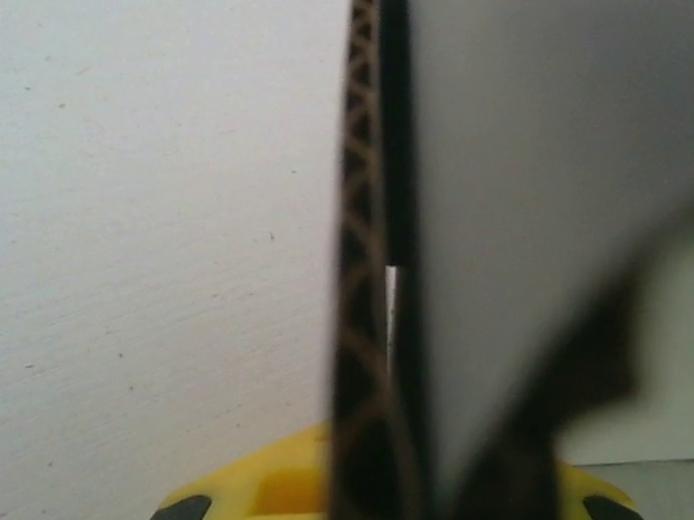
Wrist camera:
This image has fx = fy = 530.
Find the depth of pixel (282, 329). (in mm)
The camera is 108mm from pixel (282, 329).
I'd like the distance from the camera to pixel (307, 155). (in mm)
Approximately 120mm.
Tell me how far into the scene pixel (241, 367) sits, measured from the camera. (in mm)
It's 103mm away.
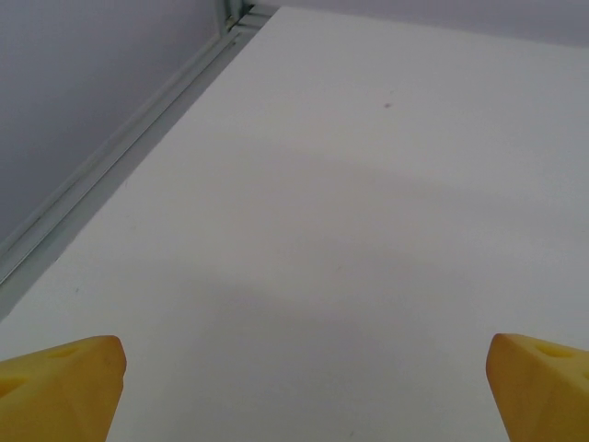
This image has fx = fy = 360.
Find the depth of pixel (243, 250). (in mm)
The camera is 210mm from pixel (243, 250).
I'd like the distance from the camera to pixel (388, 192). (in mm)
Approximately 235mm.
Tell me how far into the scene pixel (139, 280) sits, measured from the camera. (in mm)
It's 199mm away.
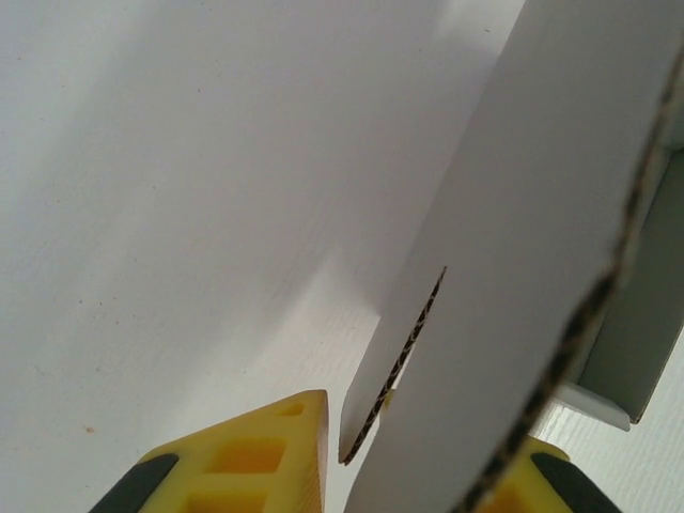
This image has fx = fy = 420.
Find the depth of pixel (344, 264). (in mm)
The camera is 203mm from pixel (344, 264).
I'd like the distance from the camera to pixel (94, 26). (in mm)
Approximately 211mm.
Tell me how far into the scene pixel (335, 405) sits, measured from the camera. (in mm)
It's 196mm away.
